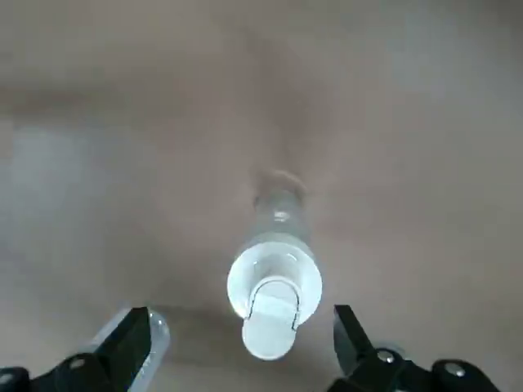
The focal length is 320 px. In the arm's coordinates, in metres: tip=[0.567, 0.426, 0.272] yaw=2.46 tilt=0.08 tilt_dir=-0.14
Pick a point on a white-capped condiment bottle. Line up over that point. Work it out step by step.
White-capped condiment bottle: pixel (274, 282)
Going straight down, the gripper lands at: (249, 292)
Error right in the picture ≈ 0.014 m
Error up in the picture ≈ 0.007 m
Picture right, in the arm's axes = (cos(yaw), sin(yaw)) = (cos(2.46), sin(2.46)) = (-0.777, 0.630)
Picture up, in the arm's axes = (-sin(yaw), cos(yaw)) = (-0.630, -0.777)
Move = error right * picture right + error up * picture up = 0.014 * (-0.777, 0.630) + 0.007 * (-0.630, -0.777) = (-0.015, 0.003) m
Goal = tip + move = (0.567, 0.426) + (-0.015, 0.003) = (0.552, 0.429) m
Distance to move = sqrt((-0.015)^2 + 0.003^2) = 0.015 m
Already lined up (within 0.02 m)? 0.015 < 0.02, so yes
